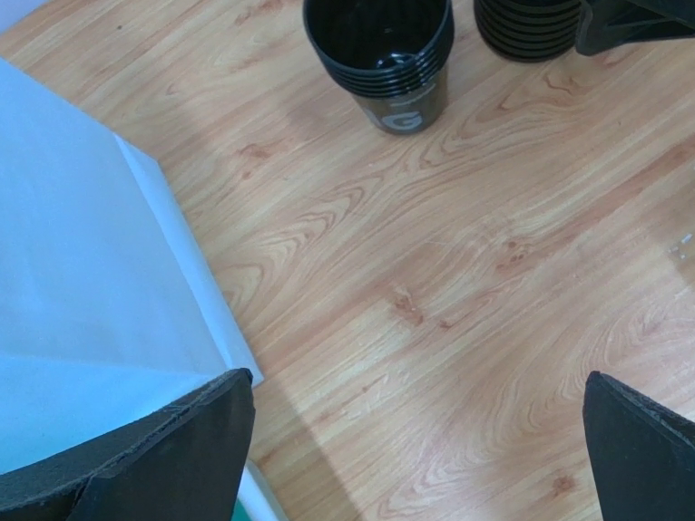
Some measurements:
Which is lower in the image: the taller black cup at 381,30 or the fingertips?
the fingertips

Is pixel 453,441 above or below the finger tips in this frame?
below

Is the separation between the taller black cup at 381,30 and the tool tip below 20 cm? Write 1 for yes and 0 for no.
0

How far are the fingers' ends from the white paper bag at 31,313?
approx. 17.1 cm

